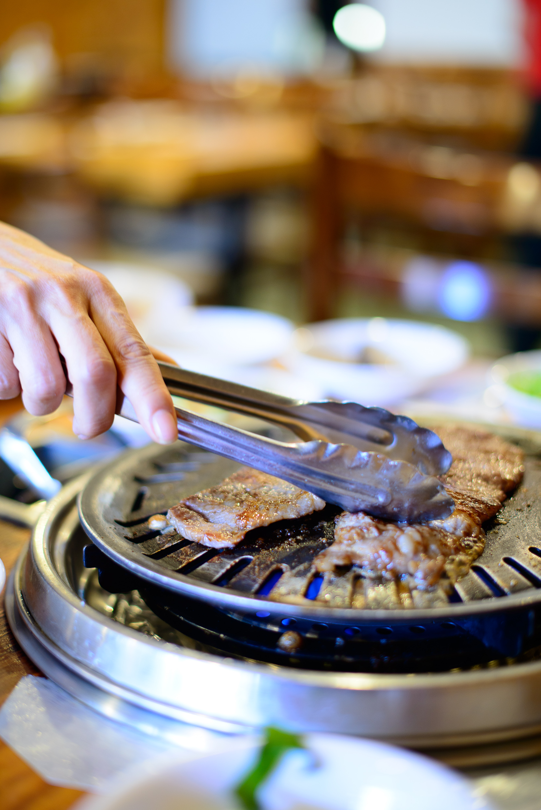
Q: distance camera the blurred white dish at [384, 356]
In cm, please. Use a full sentence.
A: The distance from the camera to the blurred white dish at [384, 356] comes out to 80.0 cm.
Q: Which is the more distant of the point at [91, 648] and the point at [59, 449]? Use a full sentence.
A: Comparing how far the point at [91, 648] and the point at [59, 449] are from the camera, the farther is the point at [59, 449].
Q: what is distance of the metal tongs to the camera
In cm, please. Use a full sentence.
A: The camera is separated from the metal tongs by 48.0 cm.
